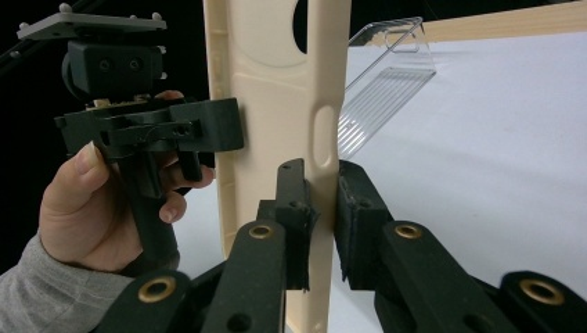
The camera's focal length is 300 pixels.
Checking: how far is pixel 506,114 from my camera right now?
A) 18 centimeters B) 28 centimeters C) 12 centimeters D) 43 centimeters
B) 28 centimeters
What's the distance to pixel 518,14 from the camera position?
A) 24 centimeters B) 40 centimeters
B) 40 centimeters
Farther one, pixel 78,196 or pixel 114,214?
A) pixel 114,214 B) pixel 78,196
A) pixel 114,214
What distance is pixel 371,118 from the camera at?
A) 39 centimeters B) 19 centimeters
A) 39 centimeters
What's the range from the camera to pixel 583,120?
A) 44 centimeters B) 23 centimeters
B) 23 centimeters
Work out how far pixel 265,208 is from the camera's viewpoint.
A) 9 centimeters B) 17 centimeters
A) 9 centimeters
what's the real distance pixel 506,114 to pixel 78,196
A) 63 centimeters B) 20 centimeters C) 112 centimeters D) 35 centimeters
D) 35 centimeters
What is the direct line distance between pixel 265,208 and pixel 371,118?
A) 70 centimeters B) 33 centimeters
B) 33 centimeters
